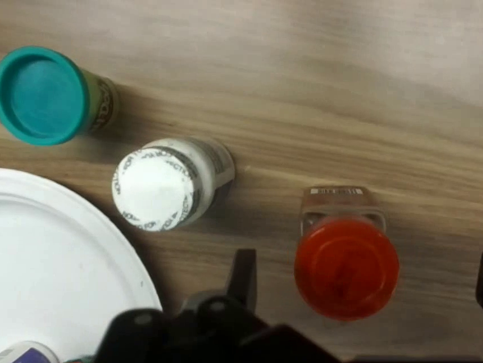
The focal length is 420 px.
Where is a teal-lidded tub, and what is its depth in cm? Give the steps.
Pixel: (42, 96)
Endpoints: (27, 143), (72, 61)
Size in pixels = sqrt((72 - 27)**2 + (143 - 61)**2) = 94 px
Actual size ~ 5.1 cm
Depth = focal length * actual size / size in pixels = 420 * 5.1 / 94 = 22.8 cm
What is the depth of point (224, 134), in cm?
26.9
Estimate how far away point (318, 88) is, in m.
0.26
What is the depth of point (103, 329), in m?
0.30
